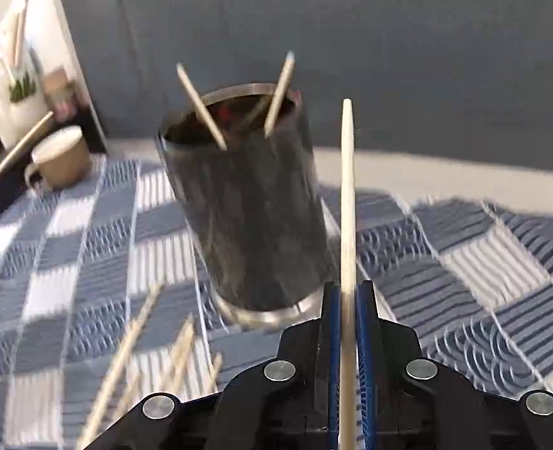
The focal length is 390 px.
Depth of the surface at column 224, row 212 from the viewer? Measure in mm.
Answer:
I'd estimate 252 mm.
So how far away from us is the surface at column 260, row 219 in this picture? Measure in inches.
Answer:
Depth: 10.1 in.
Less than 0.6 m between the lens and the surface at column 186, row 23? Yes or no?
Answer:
yes
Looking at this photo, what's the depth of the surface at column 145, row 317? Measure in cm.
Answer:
34.8 cm, roughly.
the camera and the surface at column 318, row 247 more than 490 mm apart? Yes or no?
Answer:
no
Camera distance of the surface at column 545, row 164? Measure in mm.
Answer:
367 mm, roughly.
